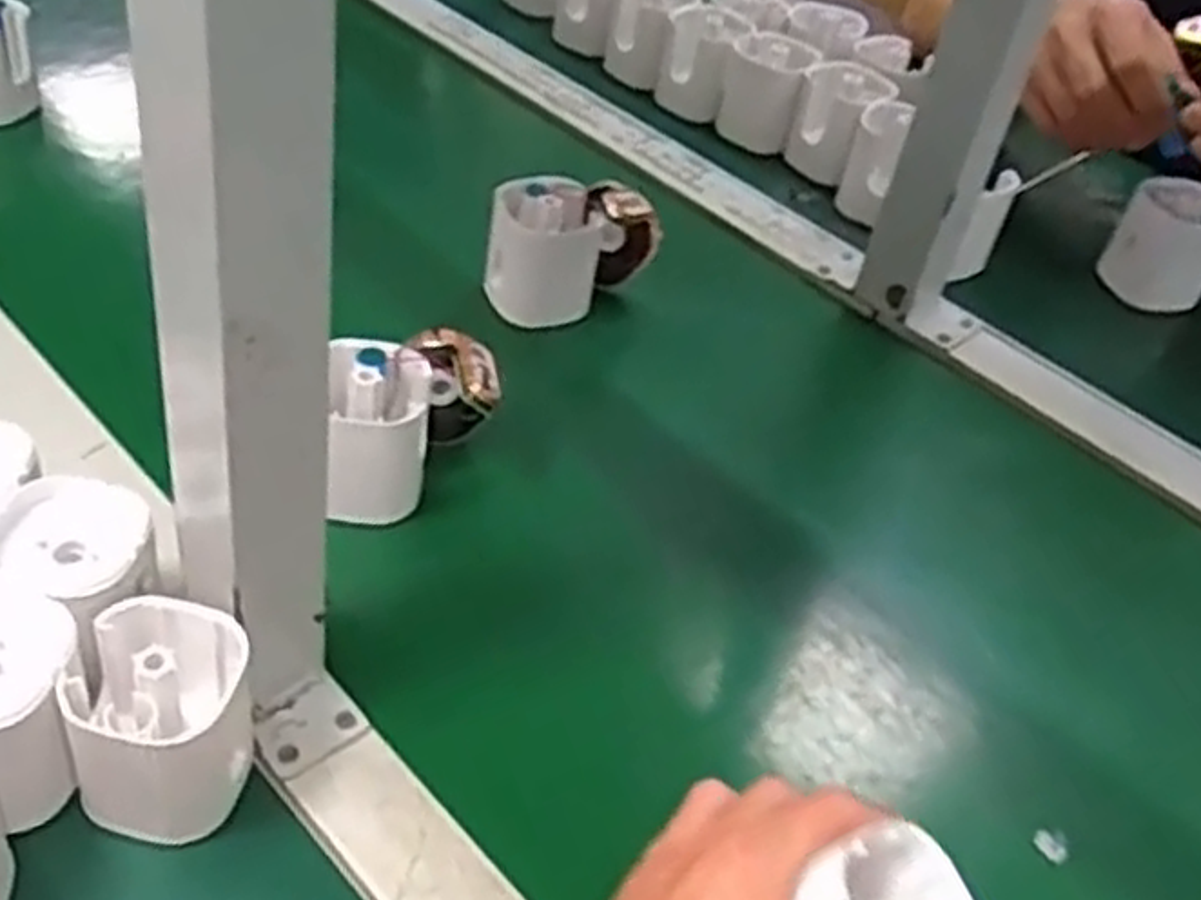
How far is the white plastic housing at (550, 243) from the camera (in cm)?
68.4
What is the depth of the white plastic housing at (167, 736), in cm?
41.9
